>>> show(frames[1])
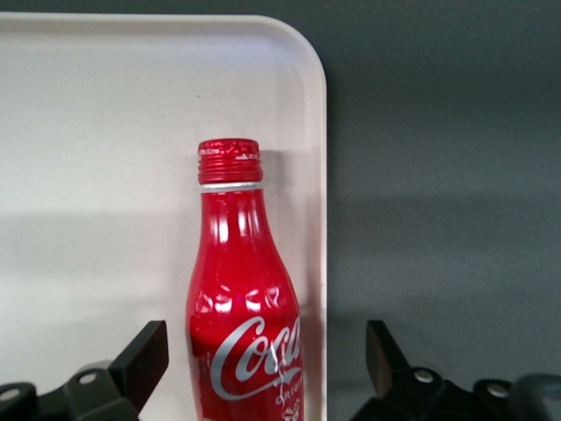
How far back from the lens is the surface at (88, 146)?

~17.4 cm.

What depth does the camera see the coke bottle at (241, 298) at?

~13.7 cm.

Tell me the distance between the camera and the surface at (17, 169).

~17.3 cm.

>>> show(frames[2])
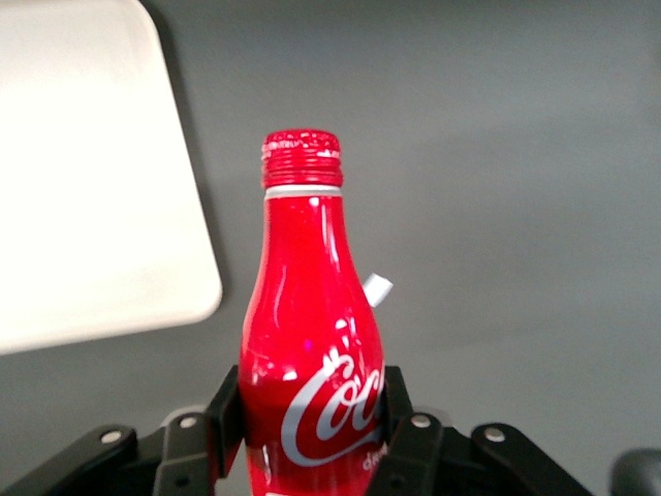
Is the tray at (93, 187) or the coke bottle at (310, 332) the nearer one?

The coke bottle.

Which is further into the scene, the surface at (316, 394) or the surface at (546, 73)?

The surface at (546, 73).

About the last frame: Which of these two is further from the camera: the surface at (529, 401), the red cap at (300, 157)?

The surface at (529, 401).

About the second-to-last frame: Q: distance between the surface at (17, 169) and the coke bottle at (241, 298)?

~13.8 cm.

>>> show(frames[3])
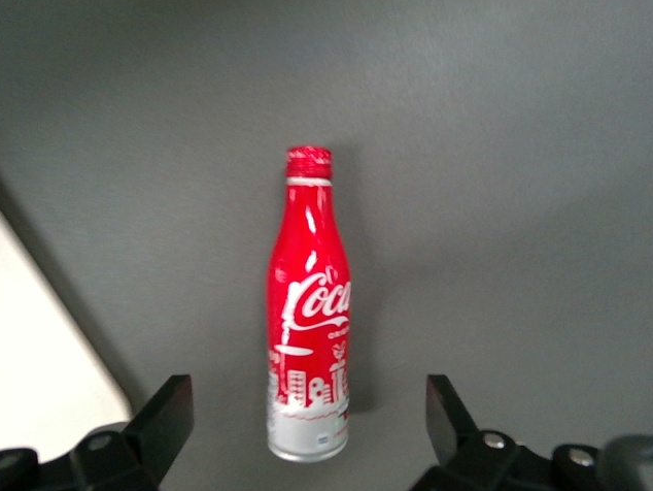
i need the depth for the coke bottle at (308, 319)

~22.3 cm.

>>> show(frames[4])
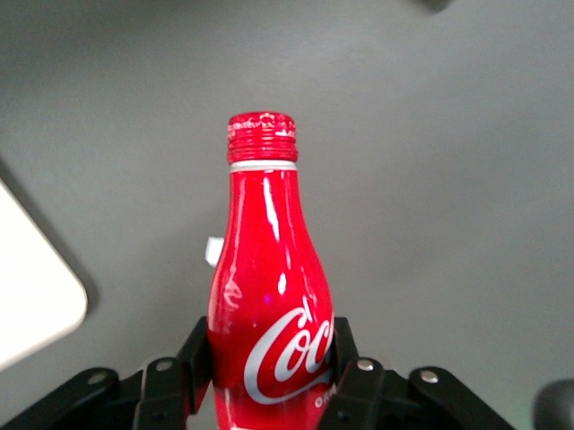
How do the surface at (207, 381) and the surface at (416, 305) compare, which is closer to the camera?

The surface at (207, 381).

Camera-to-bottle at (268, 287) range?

~12.2 cm.

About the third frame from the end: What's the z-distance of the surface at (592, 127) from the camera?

~35.1 cm.

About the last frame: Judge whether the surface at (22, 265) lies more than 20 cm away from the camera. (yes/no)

Yes.

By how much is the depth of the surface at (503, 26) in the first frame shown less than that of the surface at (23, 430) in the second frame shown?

20.7 cm.

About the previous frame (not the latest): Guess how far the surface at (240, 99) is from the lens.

~26.1 cm.

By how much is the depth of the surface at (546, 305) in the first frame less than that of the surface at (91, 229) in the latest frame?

16.0 cm.

